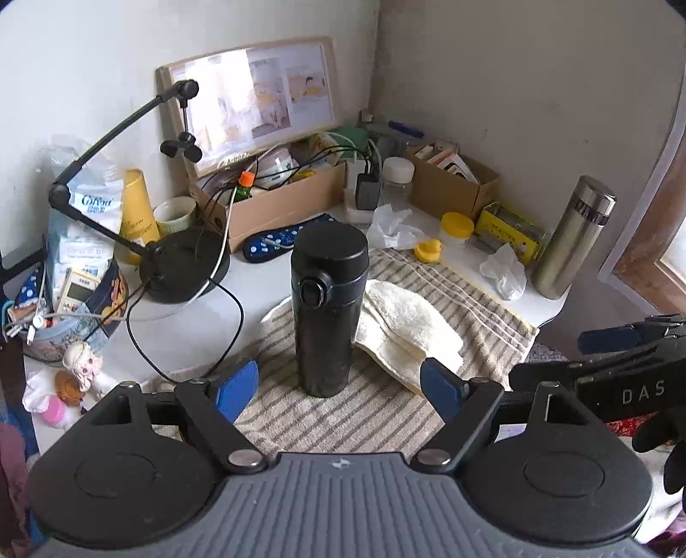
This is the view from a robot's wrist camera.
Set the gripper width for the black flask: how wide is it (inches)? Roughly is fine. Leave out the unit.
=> 2
